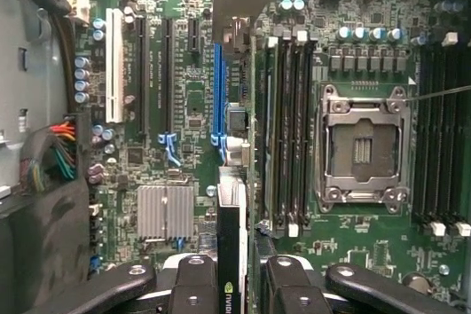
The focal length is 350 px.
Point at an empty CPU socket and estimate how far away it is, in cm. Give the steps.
Pixel: (362, 143)
Opposite edges: (361, 202), (363, 96)
Span in the image = √((363 − 361)² + (202 − 96)²) = 106 px
Real span ≈ 8.4 cm
Depth = focal length × real span ÷ span in the image = 350 × 8.4 ÷ 106 = 27.7 cm
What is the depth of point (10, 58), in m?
0.20
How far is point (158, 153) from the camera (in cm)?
28.0
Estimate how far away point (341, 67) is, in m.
0.28
